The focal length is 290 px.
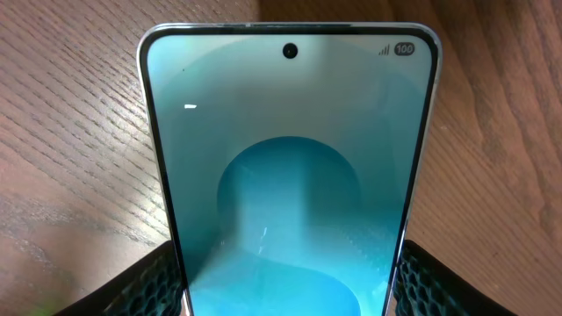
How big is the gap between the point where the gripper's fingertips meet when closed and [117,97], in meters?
0.110

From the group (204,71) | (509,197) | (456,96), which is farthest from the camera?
(509,197)

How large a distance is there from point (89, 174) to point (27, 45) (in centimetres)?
6.6

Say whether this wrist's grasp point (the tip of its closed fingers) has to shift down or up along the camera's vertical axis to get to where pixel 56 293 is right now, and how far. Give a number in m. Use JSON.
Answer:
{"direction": "down", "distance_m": 0.058}

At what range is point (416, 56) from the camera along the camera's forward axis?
64 millimetres

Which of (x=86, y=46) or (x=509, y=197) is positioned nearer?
(x=86, y=46)

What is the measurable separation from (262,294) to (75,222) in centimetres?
13.7

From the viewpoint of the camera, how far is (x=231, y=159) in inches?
2.91

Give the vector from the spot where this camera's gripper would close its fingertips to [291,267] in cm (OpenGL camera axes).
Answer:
(0.3, -0.1, 0.5)

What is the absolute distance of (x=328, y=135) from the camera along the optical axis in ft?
0.233

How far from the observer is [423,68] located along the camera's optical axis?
65 mm

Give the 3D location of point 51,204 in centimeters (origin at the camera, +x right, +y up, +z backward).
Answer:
(-13.1, -2.6, -16.0)

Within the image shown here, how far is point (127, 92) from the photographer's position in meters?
0.137

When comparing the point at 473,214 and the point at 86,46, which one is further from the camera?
the point at 473,214

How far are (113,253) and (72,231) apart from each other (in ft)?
0.089

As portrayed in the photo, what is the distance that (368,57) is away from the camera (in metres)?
0.063

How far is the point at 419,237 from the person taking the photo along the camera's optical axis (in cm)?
19.8

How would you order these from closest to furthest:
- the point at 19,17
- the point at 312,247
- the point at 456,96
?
the point at 312,247 < the point at 19,17 < the point at 456,96

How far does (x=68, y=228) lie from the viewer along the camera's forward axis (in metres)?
0.168

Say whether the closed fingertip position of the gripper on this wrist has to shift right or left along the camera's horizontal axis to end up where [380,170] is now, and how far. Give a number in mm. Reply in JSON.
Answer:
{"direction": "right", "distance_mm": 27}

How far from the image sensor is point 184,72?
2.57 inches

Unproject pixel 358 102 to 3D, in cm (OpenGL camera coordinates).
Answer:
(1.8, 1.3, -6.7)

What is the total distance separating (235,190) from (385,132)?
4.2 centimetres

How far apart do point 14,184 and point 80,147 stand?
0.045 meters

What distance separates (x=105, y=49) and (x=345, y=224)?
5.02 inches

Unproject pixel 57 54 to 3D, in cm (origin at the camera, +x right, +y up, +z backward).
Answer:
(-10.1, 4.6, -12.6)

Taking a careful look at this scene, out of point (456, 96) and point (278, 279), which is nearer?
point (278, 279)
